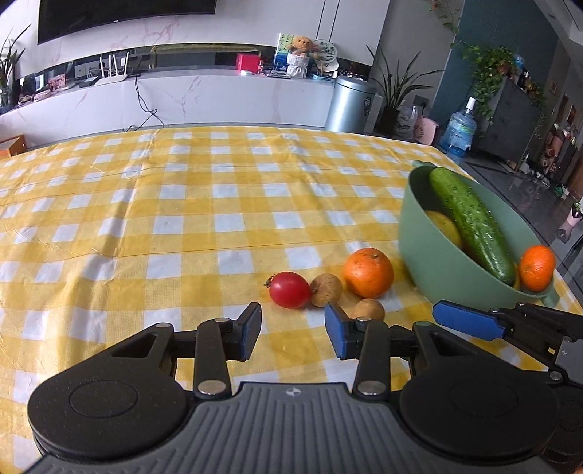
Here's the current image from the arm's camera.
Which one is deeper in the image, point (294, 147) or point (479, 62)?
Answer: point (479, 62)
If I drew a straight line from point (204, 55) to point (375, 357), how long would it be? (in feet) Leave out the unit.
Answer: 6.3
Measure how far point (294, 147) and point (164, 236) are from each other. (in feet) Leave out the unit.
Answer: 0.9
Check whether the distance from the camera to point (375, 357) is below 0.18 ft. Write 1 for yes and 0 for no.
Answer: 0
